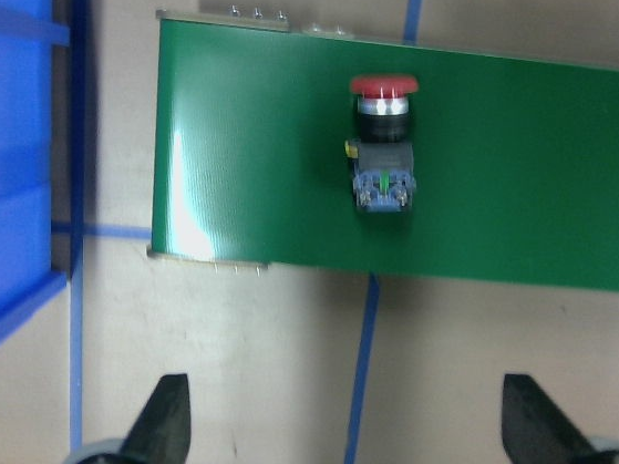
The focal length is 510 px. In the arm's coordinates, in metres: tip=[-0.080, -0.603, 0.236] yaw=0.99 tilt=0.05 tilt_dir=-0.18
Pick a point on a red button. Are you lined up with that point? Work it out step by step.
Red button: at (384, 148)
Going straight down, the gripper lands at: (325, 242)
Gap right in the picture ~ 0.037 m
Gap up in the picture ~ 0.062 m
Picture right, in the arm's axes = (cos(yaw), sin(yaw)) = (cos(0.99), sin(0.99)) = (0.549, 0.836)
Picture up, in the arm's axes = (-sin(yaw), cos(yaw)) = (-0.836, 0.549)
Move = gap right * picture right + gap up * picture up = 0.037 * (0.549, 0.836) + 0.062 * (-0.836, 0.549) = (-0.032, 0.065) m
Target = tip + move = (-0.080, -0.603) + (-0.032, 0.065) = (-0.112, -0.538) m
Length of the move = sqrt((-0.032)**2 + 0.065**2) = 0.072 m
Lined up (within 0.02 m)? 0.072 >= 0.02, so no
